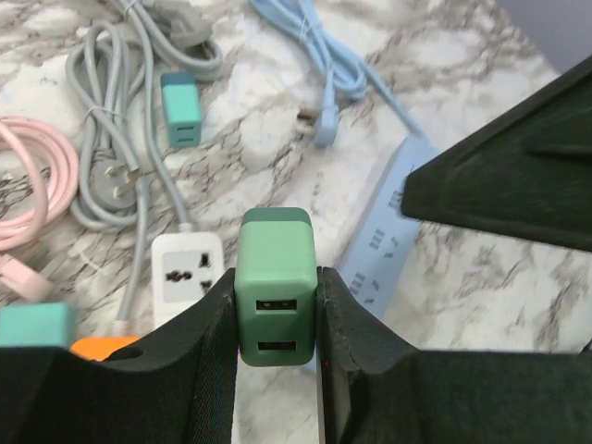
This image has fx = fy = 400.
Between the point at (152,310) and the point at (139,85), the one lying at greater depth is the point at (139,85).
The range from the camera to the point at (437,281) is 36cm.
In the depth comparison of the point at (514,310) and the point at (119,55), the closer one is the point at (119,55).
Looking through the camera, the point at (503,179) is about 10cm away.
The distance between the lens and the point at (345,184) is 37cm.
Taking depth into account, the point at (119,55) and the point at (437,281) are 32cm apart.
